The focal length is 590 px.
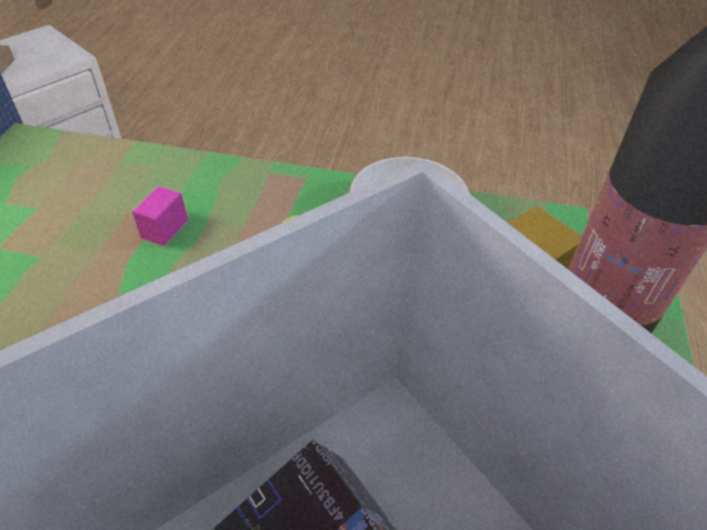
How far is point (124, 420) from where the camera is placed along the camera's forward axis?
0.317 meters

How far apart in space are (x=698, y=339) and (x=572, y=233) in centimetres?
91.1

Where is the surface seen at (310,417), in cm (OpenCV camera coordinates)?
(-3.2, 11.6, 45.2)

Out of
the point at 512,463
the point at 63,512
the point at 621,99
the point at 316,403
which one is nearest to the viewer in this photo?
the point at 63,512

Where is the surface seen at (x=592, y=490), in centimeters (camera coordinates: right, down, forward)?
(13.6, 12.9, 33.8)

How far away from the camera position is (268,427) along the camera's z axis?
0.421m

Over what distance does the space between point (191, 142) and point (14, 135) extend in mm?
1030

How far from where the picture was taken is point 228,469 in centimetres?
42.2

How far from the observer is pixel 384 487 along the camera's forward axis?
43.6cm

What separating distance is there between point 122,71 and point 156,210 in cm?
165.6

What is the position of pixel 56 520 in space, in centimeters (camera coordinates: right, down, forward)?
(-16.8, 14.5, 33.6)

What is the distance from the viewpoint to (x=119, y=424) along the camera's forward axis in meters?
0.317

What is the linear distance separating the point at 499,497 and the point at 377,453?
9.5 centimetres

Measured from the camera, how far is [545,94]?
1.965m

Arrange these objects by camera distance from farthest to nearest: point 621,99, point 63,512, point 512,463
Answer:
1. point 621,99
2. point 512,463
3. point 63,512

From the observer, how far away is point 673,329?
0.545 meters

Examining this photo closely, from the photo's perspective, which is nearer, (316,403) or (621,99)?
(316,403)

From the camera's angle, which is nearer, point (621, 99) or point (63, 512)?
point (63, 512)

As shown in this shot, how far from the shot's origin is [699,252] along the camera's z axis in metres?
0.439

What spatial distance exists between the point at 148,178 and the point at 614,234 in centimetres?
49.5

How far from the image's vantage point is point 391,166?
65.7 cm

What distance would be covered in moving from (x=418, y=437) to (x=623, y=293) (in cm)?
20.0
